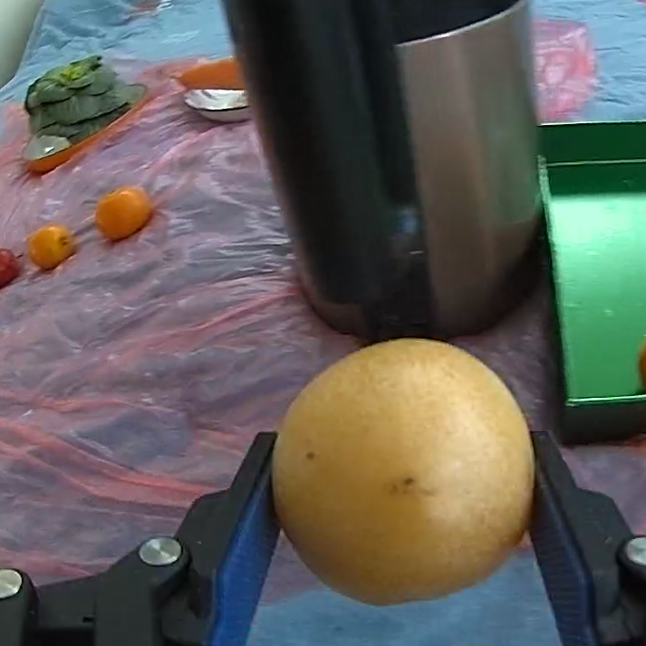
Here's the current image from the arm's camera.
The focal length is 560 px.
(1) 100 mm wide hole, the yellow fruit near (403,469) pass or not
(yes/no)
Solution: Yes
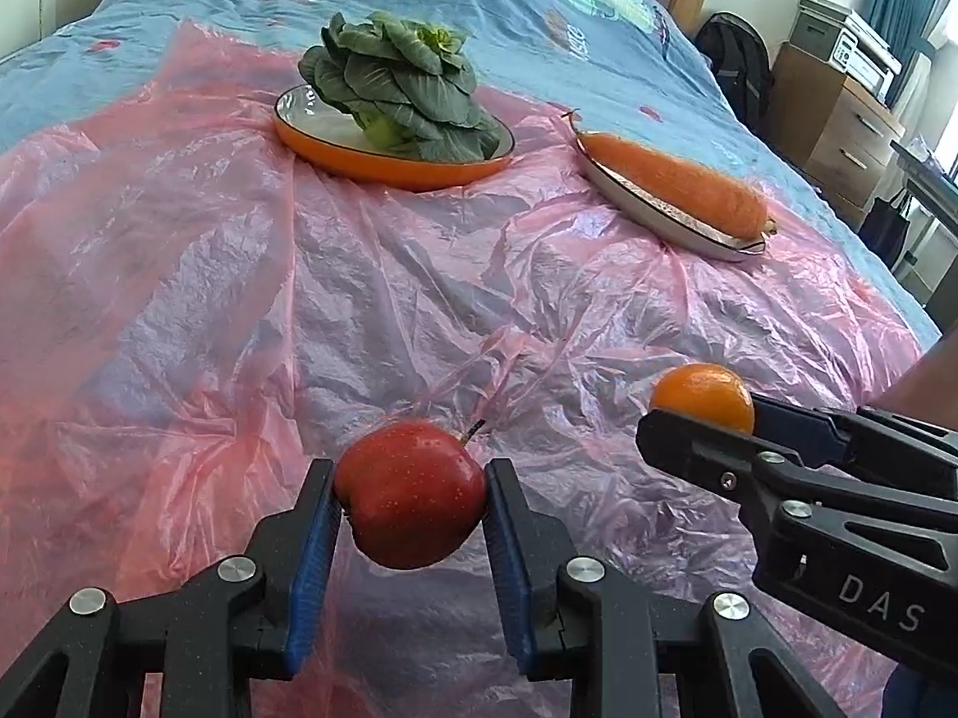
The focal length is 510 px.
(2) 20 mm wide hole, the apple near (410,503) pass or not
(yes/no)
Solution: No
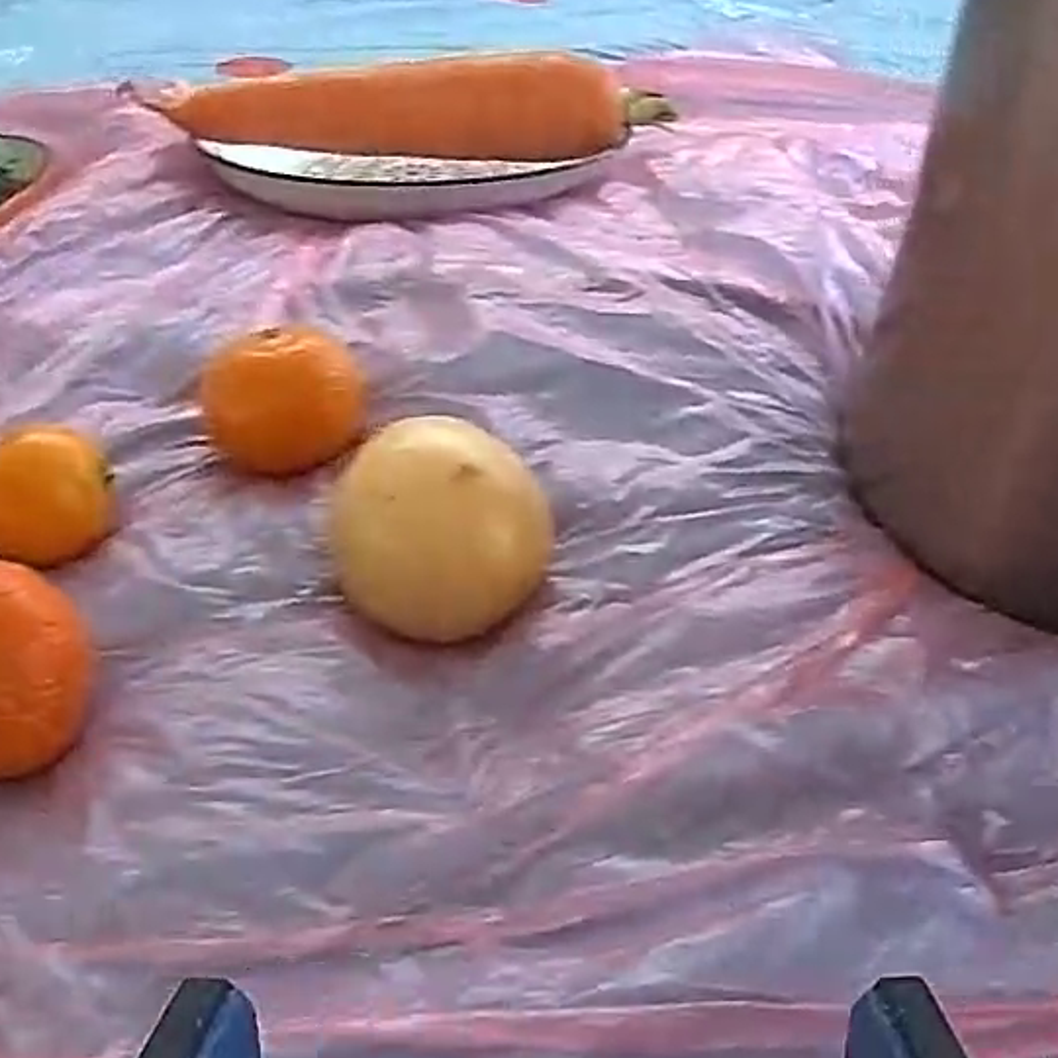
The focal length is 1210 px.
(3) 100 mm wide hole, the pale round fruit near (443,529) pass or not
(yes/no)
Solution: Yes
